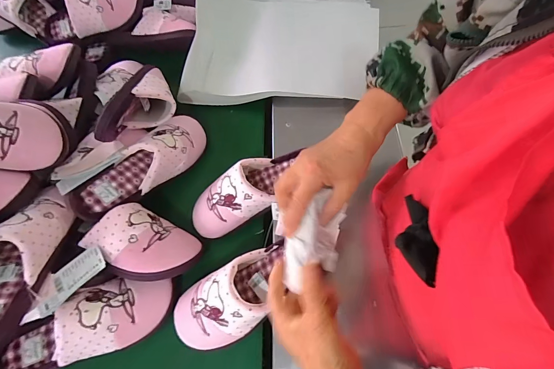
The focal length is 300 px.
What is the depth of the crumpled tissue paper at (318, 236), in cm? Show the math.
Edges: (318, 192), (300, 292)
Real span ~ 11.1 cm
Span in the image = sqrt((318 - 300)**2 + (292 - 192)**2) = 102 px
Depth = focal length * real span / span in the image = 300 * 11.1 / 102 = 32.6 cm
